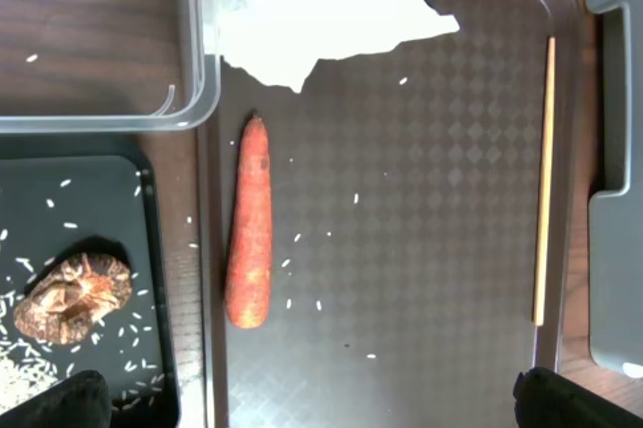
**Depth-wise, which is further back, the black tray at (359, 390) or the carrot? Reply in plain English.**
The black tray lies farther out.

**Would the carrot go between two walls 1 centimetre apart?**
no

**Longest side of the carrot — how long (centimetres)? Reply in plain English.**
13.9 centimetres end to end.

